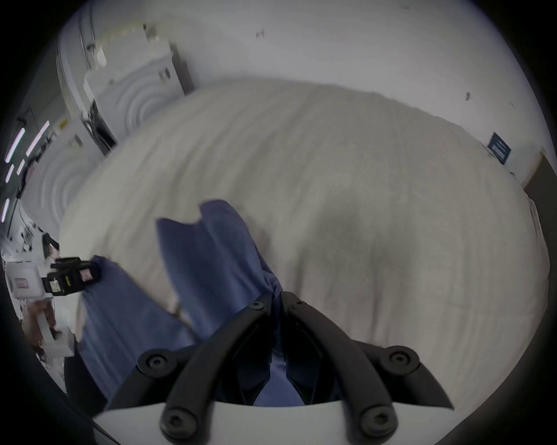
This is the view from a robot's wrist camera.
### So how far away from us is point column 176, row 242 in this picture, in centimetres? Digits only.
15.9

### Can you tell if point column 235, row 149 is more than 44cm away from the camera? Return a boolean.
false

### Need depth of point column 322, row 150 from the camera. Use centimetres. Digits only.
22.1

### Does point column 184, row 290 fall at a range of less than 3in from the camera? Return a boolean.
false

